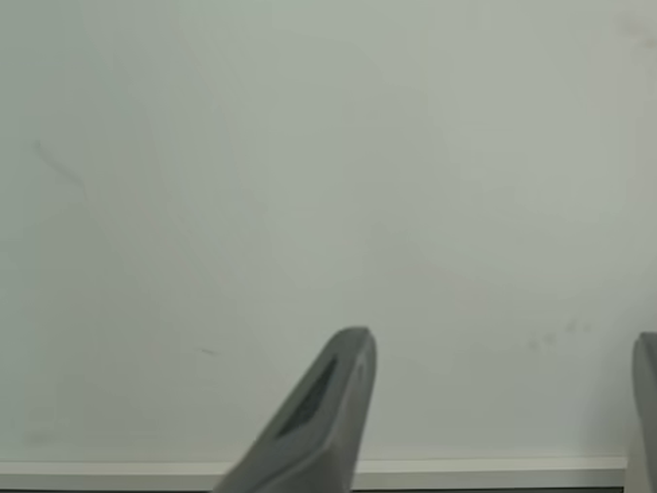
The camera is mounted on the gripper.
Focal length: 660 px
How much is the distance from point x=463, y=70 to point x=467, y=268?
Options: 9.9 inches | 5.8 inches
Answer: 5.8 inches
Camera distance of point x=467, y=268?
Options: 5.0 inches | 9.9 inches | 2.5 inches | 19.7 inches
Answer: 19.7 inches
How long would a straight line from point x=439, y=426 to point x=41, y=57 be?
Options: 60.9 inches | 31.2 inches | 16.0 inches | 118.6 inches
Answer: 16.0 inches
